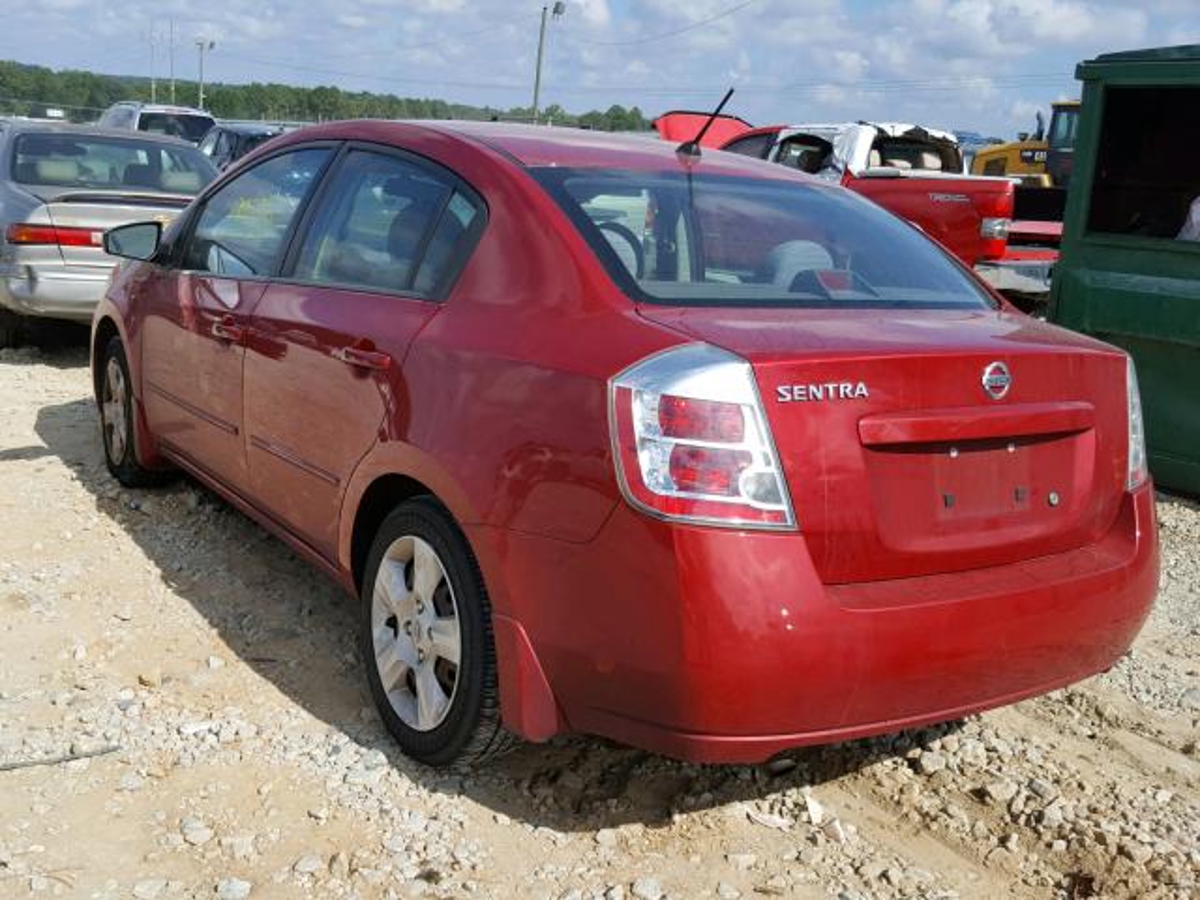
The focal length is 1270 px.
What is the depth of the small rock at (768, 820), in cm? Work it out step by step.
Edge pixels: (745, 814), (790, 826)
Actual size ~ 11.6 cm
Size in the image = sqrt((790 - 745)**2 + (826 - 814)**2) = 47 px
Distance = focal length * actual size / size in the image = 1270 * 11.6 / 47 = 313.4 cm
